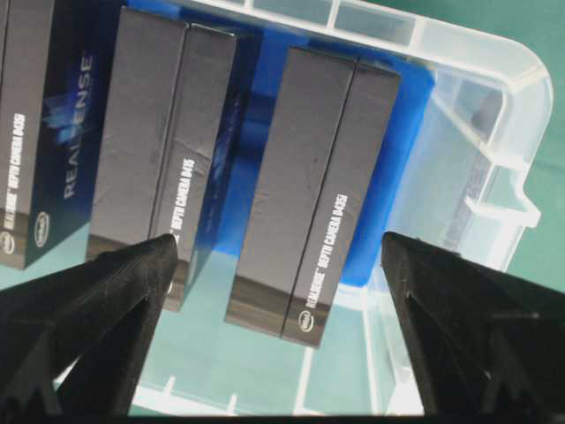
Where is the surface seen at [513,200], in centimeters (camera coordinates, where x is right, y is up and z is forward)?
(9.0, 0.8, 22.0)

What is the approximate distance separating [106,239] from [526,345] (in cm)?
24.8

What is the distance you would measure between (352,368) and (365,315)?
6.5cm

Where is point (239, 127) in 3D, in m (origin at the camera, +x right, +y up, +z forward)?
(-0.024, 0.057, 0.352)

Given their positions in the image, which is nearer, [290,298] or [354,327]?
[290,298]

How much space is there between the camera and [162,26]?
0.261 metres

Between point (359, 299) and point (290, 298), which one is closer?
point (290, 298)

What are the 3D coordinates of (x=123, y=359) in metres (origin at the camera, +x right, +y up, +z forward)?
(-0.034, -0.030, 0.125)

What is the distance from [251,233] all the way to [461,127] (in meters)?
0.112

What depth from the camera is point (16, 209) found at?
0.948ft

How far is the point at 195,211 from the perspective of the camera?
0.288m

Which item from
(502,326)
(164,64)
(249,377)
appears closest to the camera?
(502,326)

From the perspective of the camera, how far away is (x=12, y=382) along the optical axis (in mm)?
81

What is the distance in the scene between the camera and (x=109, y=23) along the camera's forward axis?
0.326 m

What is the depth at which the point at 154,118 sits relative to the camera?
27.6cm

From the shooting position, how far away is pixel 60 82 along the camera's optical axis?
0.944ft

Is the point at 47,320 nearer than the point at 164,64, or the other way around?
the point at 47,320

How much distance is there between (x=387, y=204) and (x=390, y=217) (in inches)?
0.42

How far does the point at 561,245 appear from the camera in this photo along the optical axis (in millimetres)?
389

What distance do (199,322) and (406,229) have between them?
0.132 metres

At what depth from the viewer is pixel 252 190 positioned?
37.8cm

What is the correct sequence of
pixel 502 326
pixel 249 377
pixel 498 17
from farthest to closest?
pixel 498 17 > pixel 249 377 > pixel 502 326

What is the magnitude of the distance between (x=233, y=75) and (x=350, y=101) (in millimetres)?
60
